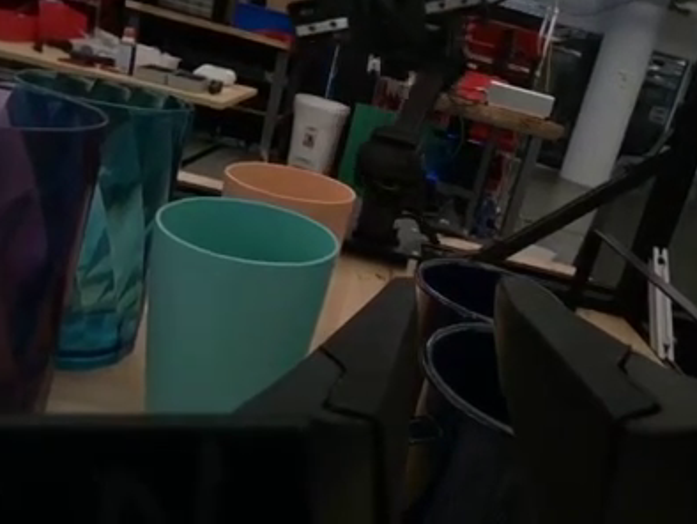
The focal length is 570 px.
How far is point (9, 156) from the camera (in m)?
0.206
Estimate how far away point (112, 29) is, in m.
3.418
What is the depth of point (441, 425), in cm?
24.5
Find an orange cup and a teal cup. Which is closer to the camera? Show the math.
Orange cup: pixel (260, 179), depth ≈ 34.2 cm
Teal cup: pixel (273, 284), depth ≈ 22.0 cm
Compare the depths: 22.0 < 34.2
Closer to the camera: teal cup
